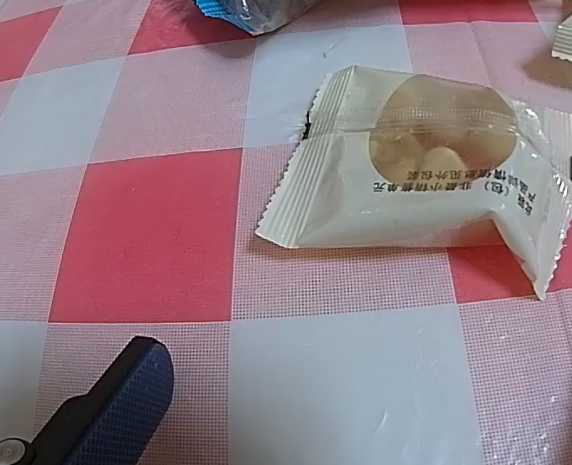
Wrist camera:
Q1. Okay, the point at [401, 270] versus the point at [566, 72]: which one's closer to the camera? Tell me briefly.
A1. Looks like the point at [401, 270].

Q2. the camera and the point at [389, 79] more than 0.2 m apart? (Y/N)
A2. N.

Q3. If I'm looking through this camera, how far away is the point at [278, 219]? Tell me briefly.
A3. That's 0.133 m.

Q4. distance the point at [116, 259] and the point at [389, 79]
Tell me briefly.
A4. They're about 0.094 m apart.

Q5. Please report how much more distance separates the camera from the point at [116, 259] than from the point at [233, 379]. Tell me briefly.
A5. Around 0.024 m deeper.

Q6. What depth would a depth sensor at the camera report for the point at [233, 329]? Tell me briefly.
A6. The depth is 0.127 m.

